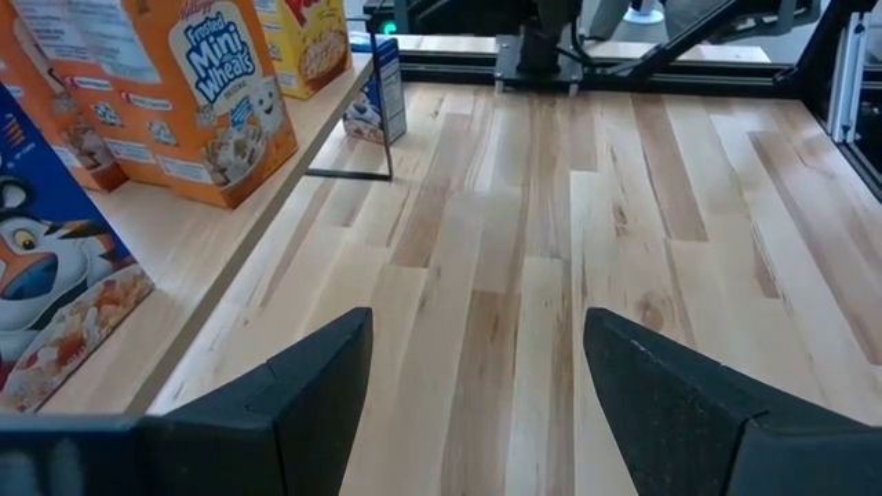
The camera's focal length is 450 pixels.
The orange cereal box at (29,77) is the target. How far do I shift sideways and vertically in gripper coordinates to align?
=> 0.225 m to the left; 0.062 m up
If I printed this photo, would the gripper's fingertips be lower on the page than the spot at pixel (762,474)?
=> no
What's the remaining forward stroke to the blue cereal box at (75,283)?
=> about 0.072 m
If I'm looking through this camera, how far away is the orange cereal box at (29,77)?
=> about 0.229 m
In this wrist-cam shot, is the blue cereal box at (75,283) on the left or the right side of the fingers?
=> left
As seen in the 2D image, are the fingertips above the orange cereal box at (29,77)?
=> no
